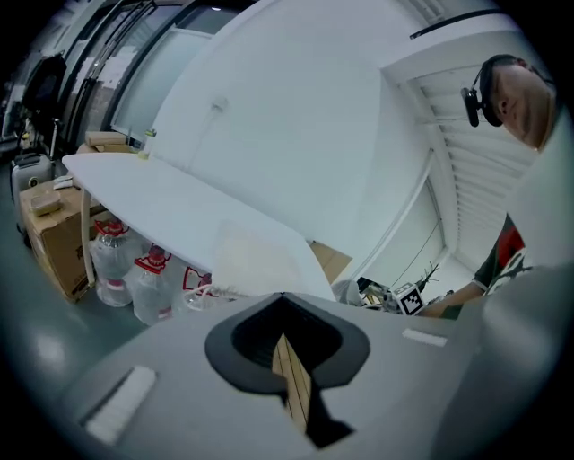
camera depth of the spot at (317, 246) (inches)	45.8
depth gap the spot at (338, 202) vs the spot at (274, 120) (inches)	12.9
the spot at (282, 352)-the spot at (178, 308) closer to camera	spot at (178, 308)
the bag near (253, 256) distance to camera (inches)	15.0
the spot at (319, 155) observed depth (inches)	34.4
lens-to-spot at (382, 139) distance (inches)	35.4
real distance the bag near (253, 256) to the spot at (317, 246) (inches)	34.4
